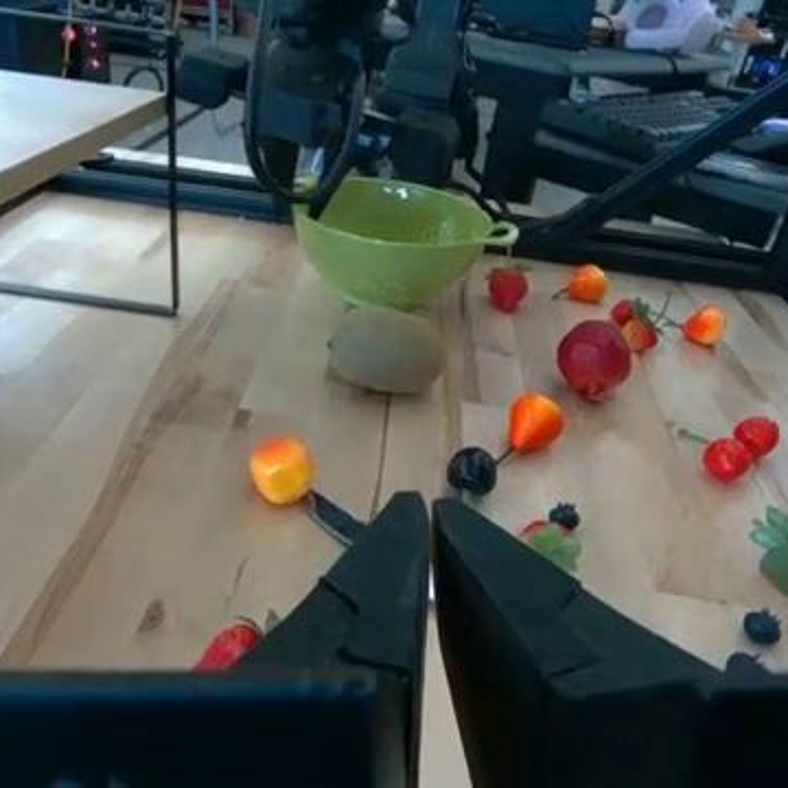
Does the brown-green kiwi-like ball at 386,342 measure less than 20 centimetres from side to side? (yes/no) Yes
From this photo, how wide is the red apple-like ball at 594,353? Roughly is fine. roughly 5 centimetres
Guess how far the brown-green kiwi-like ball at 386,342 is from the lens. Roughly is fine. 42 centimetres or so.
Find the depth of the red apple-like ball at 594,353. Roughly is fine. Roughly 45 centimetres.
